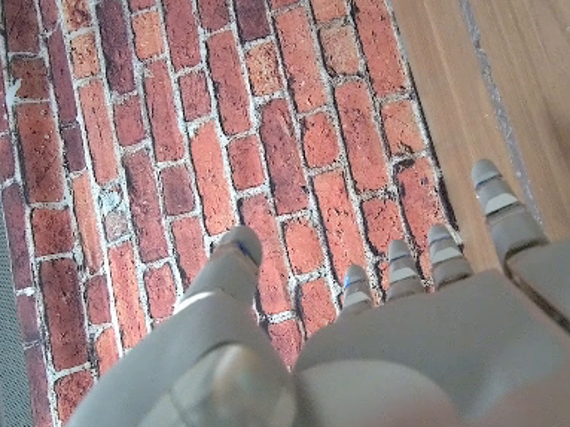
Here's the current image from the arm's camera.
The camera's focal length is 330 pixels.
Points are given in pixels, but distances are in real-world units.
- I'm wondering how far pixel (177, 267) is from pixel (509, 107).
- 0.567 m
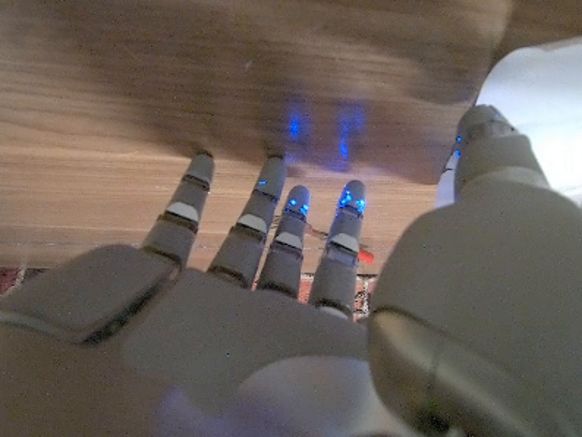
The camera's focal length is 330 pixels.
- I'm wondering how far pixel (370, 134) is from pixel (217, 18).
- 0.090 m
